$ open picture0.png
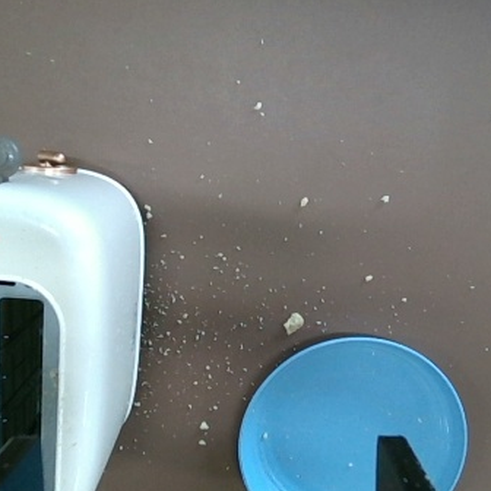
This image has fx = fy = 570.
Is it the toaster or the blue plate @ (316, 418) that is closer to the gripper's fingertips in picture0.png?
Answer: the toaster
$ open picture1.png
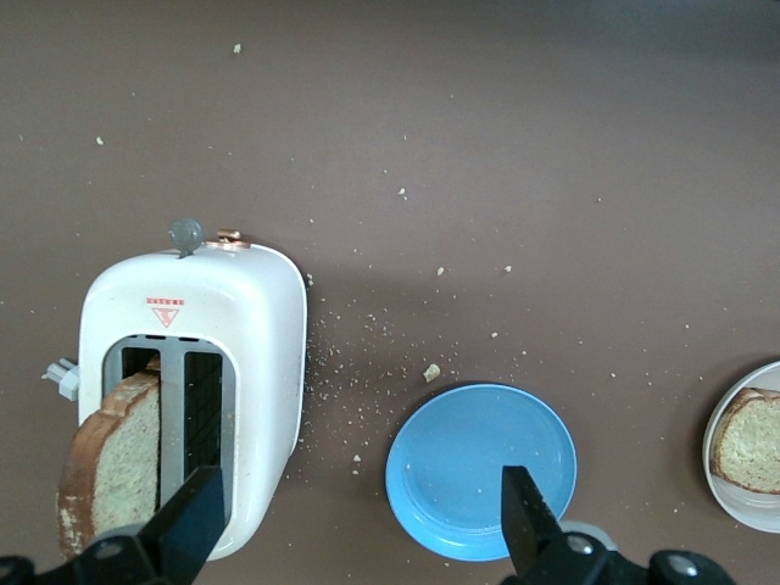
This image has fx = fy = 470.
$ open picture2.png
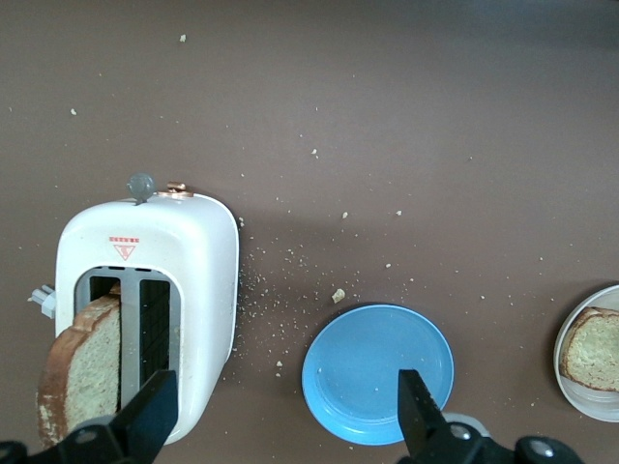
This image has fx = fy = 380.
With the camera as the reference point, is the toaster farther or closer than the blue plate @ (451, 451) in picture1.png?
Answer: closer
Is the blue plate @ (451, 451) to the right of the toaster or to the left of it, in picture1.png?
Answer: right
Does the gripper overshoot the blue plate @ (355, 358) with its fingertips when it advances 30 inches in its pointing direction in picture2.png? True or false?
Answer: true
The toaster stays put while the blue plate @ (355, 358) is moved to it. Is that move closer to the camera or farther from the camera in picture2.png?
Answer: closer
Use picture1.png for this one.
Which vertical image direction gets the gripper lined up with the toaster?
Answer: up
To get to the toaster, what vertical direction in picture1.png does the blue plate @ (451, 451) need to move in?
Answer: up
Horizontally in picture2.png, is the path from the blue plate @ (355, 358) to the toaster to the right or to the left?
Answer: left
